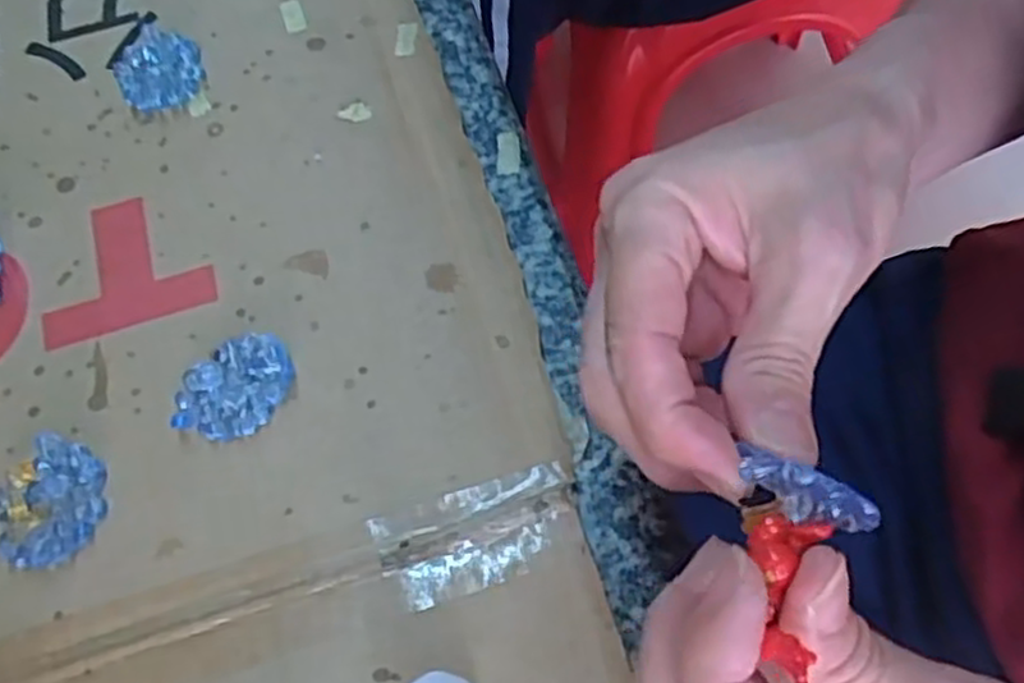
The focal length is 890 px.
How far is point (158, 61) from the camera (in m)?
0.334
